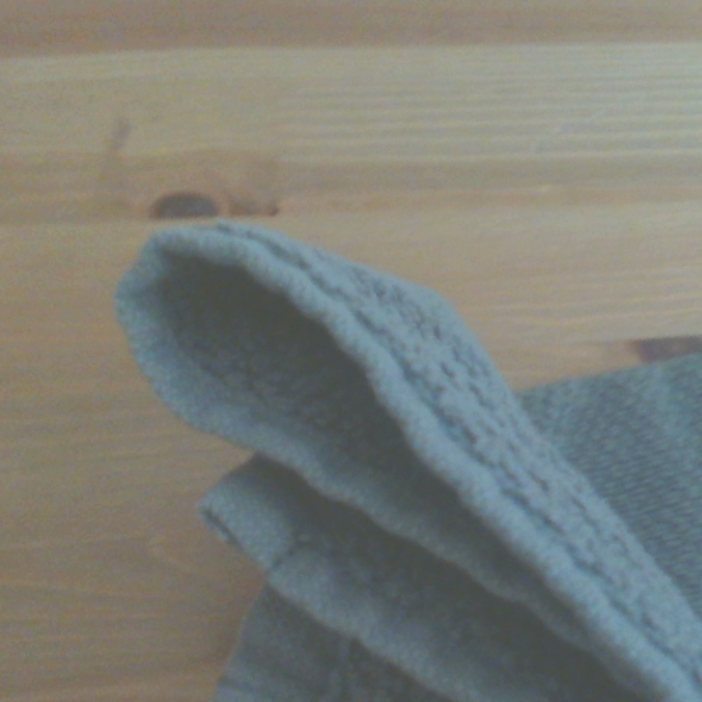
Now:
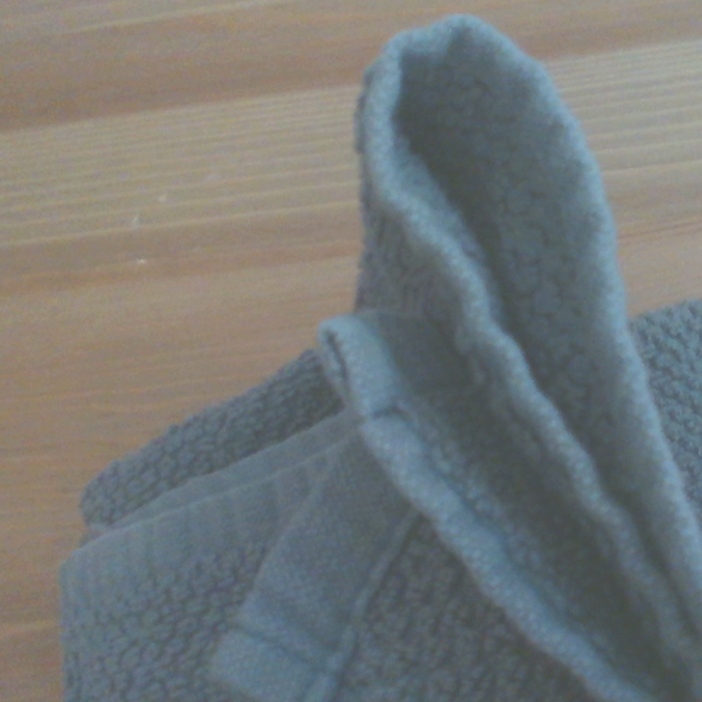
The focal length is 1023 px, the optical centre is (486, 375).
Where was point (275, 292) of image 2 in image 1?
[673, 226]
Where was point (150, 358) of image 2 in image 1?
[569, 277]
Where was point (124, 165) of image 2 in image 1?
[516, 94]
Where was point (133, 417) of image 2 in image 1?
[563, 330]
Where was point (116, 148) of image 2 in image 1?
[505, 77]
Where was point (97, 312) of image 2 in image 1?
[513, 231]
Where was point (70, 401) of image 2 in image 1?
[501, 310]
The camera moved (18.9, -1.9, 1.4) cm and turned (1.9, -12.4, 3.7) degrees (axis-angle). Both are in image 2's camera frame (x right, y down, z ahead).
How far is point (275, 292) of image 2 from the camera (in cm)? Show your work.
Match in image 1: (673, 226)
Lens distortion: small
Without the rotation = (673, 226) rotated by (-1.9, 12.4, -3.7) degrees = (904, 232)
Parallax in x = 904 - 275 = 629 px
Pixels from centre = 904 - 486 = 418 px
Depth = (focal length * move right - pixels from centre * move ahead) / parallax = (1023 * 18.9 - 418 * 1.4) / 629 = (19334.7 - 585.2) / 629 = 18749.5 / 629 = 29.8 cm
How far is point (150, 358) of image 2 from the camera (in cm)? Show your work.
Match in image 1: (569, 277)
Lens distortion: small
Without the rotation = (569, 277) rotated by (-1.9, 12.4, -3.7) degrees = (793, 295)
Parallax in x = 793 - 150 = 643 px
Pixels from centre = 793 - 486 = 307 px
Depth = (focal length * move right - pixels from centre * move ahead) / parallax = (1023 * 18.9 - 307 * 1.4) / 643 = (19334.7 - 429.8) / 643 = 18904.9 / 643 = 29.4 cm
